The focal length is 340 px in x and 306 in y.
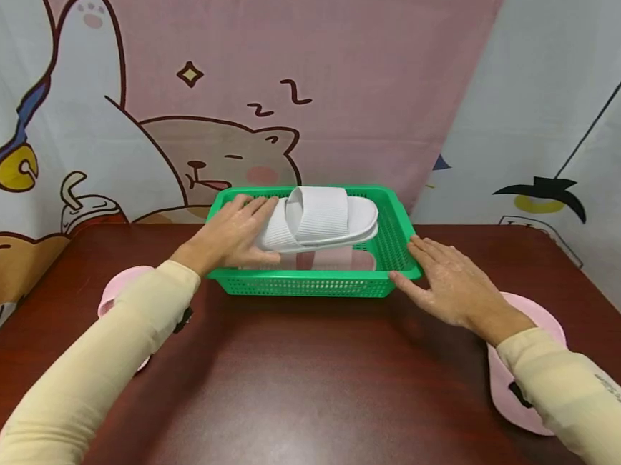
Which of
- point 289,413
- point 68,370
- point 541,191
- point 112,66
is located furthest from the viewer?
point 541,191

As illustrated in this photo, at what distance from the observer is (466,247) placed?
0.800 metres

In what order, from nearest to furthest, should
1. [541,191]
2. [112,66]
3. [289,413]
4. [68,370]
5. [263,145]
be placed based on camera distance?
[68,370] < [289,413] < [112,66] < [263,145] < [541,191]

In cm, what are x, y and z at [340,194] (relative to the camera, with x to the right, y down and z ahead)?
(4.4, -6.4, 52.8)

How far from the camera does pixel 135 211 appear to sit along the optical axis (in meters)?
0.720

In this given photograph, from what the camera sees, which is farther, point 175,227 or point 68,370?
point 175,227

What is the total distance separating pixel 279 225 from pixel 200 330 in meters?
0.232

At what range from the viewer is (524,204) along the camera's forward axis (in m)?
0.735

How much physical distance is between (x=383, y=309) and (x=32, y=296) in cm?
64.0

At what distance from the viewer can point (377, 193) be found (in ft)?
2.229

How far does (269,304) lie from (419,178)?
15.30 inches

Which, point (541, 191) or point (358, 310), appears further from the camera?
point (541, 191)

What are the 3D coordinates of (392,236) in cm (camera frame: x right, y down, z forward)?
(14.4, 0.8, 62.6)

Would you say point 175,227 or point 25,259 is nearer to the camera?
point 25,259

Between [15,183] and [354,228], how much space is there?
54.8 centimetres

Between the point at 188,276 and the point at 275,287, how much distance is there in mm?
199

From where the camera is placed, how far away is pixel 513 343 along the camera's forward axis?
0.386m

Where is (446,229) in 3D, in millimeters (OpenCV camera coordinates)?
(306, -9, 823)

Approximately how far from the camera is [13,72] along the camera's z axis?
0.461 m

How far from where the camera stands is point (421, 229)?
2.731 feet

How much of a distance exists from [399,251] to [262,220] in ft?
0.806

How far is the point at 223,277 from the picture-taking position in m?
0.537

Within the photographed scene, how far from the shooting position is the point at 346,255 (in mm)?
590
